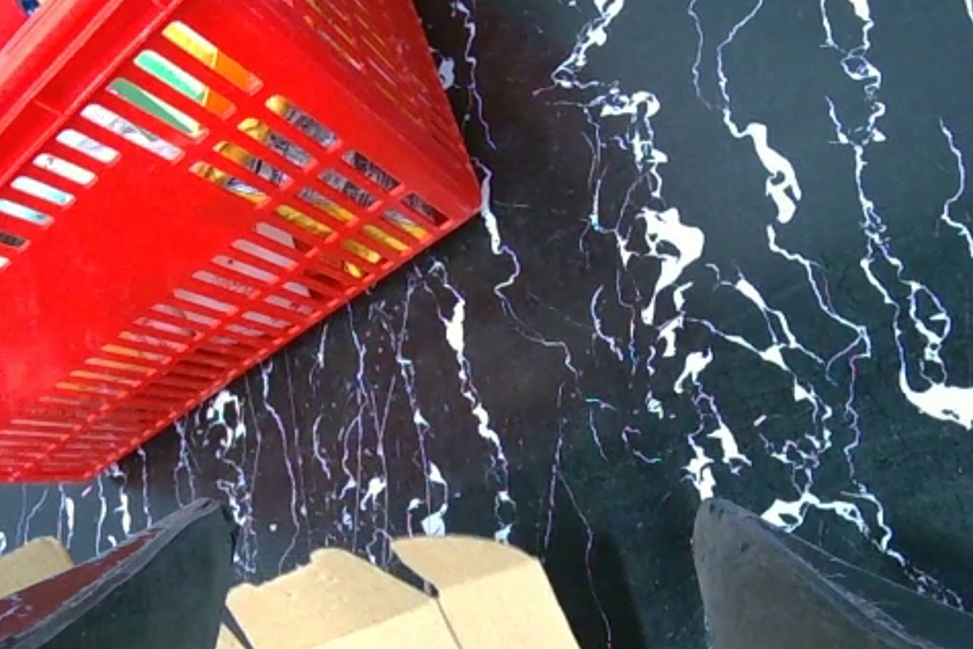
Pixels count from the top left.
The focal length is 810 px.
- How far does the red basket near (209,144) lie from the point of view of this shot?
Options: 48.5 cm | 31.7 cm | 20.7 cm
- 31.7 cm
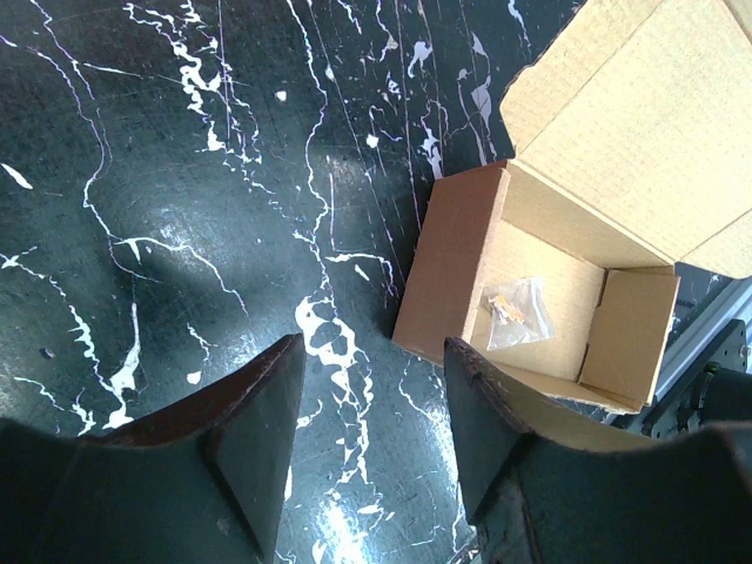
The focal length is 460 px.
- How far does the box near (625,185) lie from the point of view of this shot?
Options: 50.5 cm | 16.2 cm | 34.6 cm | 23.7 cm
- 23.7 cm
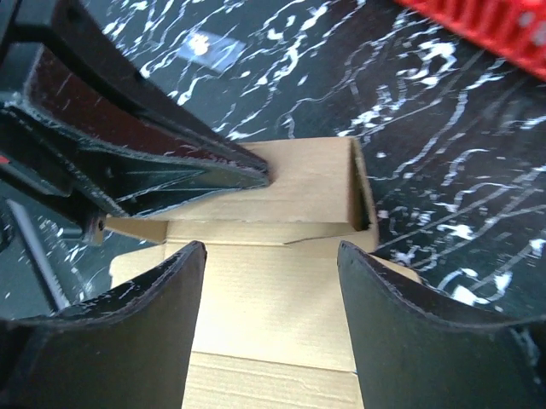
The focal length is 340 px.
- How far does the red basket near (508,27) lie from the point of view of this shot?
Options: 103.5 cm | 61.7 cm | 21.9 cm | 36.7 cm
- 21.9 cm
